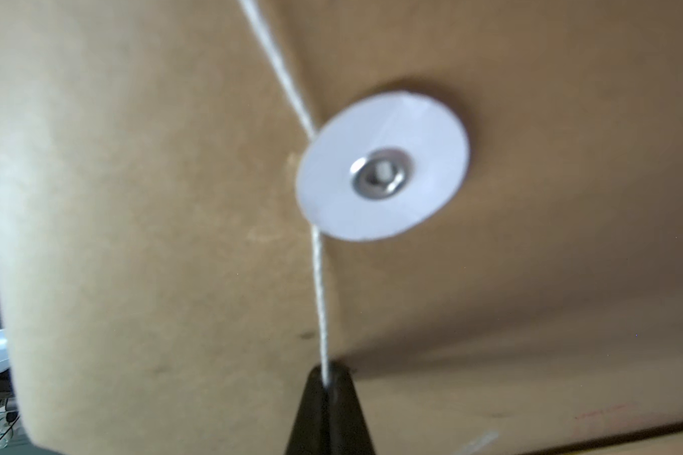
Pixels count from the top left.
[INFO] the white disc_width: 0.028 metres
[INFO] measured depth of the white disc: 0.049 metres
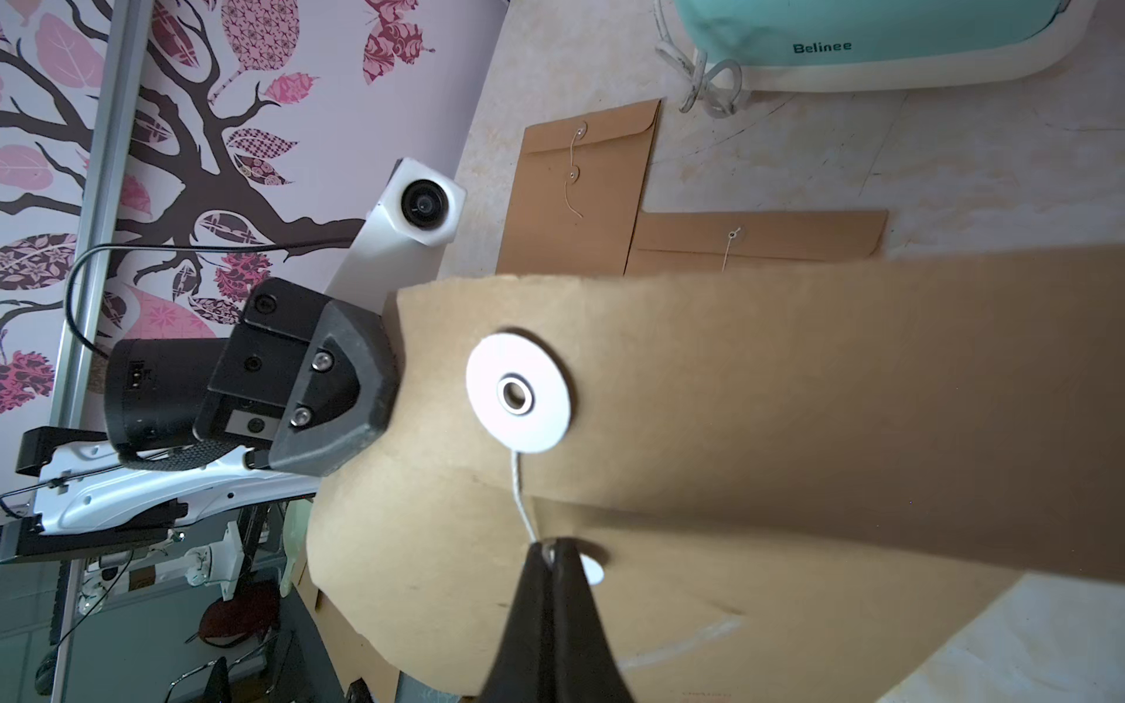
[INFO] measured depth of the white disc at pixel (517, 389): 0.085 metres
